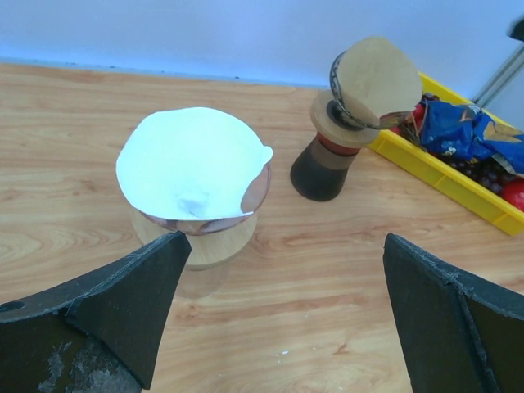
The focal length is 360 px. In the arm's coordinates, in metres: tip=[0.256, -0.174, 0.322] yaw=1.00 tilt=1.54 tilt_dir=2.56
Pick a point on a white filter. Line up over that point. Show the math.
White filter: at (192, 159)
Going straight down, the gripper lands at: (209, 378)
Offset right in the image ≈ -0.049 m
Offset up in the image ≈ 0.112 m
Image right, in the arm's axes = (cos(yaw), sin(yaw)) = (cos(1.00), sin(1.00)) = (0.540, 0.841)
Image up, in the arm's axes = (-sin(yaw), cos(yaw)) = (-0.841, 0.540)
Move = offset right × image right + offset up × image up = -0.049 × (0.540, 0.841) + 0.112 × (-0.841, 0.540) = (-0.121, 0.019) m
Goal = tip + move = (0.256, -0.174) + (-0.121, 0.019) = (0.135, -0.155) m
Distance to move = √((-0.121)² + 0.019²) = 0.122 m
Already lined up (within 0.02 m)? 0.122 ≥ 0.02, so no
